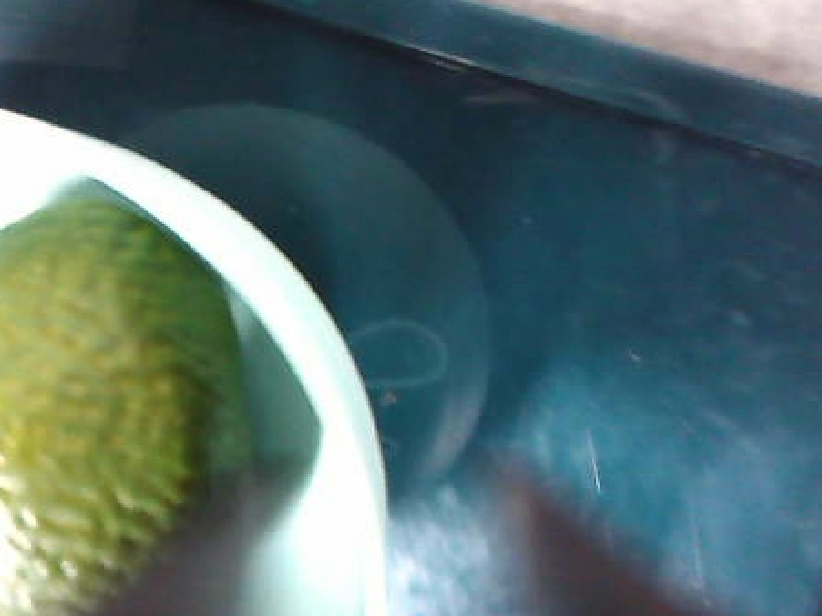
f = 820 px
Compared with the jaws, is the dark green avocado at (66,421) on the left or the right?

left

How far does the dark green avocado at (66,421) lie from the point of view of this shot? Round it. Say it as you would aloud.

four inches

